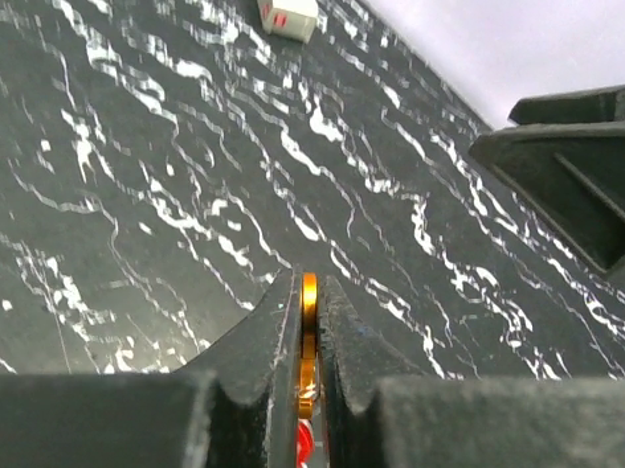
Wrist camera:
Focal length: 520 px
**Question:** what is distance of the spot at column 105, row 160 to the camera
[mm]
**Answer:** 390 mm.

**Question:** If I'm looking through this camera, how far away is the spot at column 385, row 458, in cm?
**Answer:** 3.4 cm.

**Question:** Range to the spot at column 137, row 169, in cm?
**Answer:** 39.9 cm.

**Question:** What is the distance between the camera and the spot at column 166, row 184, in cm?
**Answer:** 40.4 cm.

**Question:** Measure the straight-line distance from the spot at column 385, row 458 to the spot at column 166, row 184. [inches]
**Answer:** 15.4 in.

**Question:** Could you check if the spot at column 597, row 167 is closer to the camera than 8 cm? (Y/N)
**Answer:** N.

